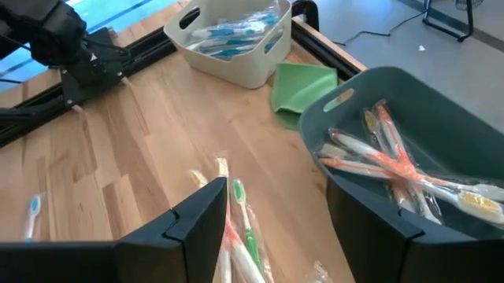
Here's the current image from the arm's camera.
**Question:** In order to align with the dark bin at (x=441, y=118), should the arm translate left or right?
**Answer:** right

**Question:** In the approach direction, what's the distance between the fingertips and the dark bin at (x=441, y=118)? A rough figure will do. Say it as you would aloud.
**Answer:** one hundred sixty-six millimetres

